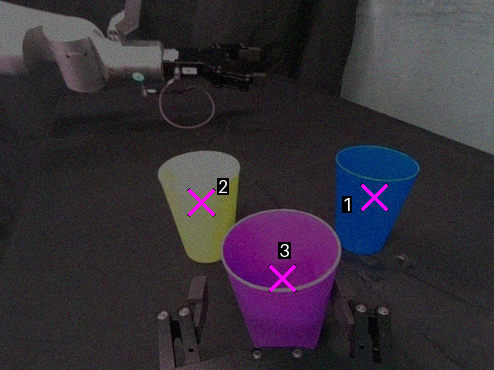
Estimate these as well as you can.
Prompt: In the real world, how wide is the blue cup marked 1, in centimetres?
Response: 5.4

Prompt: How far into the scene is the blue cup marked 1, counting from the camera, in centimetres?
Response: 22.6

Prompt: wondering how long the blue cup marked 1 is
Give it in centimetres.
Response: 9.4

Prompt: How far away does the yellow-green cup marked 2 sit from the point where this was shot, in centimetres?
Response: 21.7

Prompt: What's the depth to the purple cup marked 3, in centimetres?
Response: 19.1

